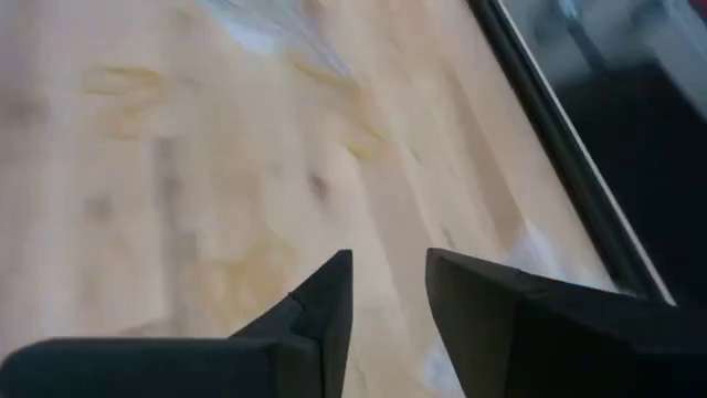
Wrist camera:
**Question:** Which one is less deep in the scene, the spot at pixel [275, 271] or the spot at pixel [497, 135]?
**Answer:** The spot at pixel [275, 271]

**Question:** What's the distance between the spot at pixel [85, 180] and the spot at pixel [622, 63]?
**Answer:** ~76.9 cm

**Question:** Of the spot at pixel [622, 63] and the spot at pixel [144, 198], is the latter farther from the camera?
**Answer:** No

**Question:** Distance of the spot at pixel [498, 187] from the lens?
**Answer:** ~33.0 cm

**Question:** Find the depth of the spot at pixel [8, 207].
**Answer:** ~29.6 cm

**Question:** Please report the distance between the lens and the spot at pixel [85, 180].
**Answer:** ~30.8 cm

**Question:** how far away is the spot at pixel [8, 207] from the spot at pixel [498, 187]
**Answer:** ~42.5 cm

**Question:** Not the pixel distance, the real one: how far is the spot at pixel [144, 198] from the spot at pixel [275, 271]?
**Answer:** ~13.2 cm

